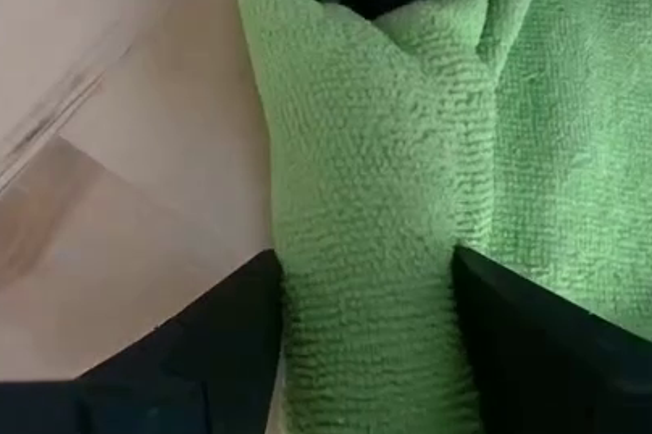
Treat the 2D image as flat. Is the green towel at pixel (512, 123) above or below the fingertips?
Above.
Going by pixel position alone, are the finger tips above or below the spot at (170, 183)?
Below.
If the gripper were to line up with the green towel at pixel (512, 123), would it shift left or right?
Right.
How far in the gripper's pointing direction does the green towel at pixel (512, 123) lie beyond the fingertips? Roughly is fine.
About 3 cm.
